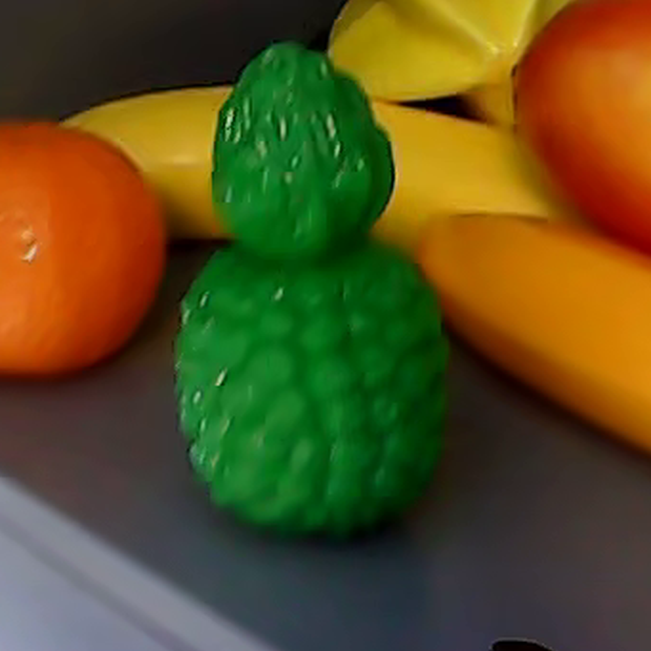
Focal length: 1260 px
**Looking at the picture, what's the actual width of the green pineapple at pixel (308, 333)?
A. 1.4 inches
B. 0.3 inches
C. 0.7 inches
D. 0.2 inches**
A. 1.4 inches

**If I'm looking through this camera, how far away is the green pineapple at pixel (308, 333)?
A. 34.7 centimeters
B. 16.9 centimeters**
B. 16.9 centimeters

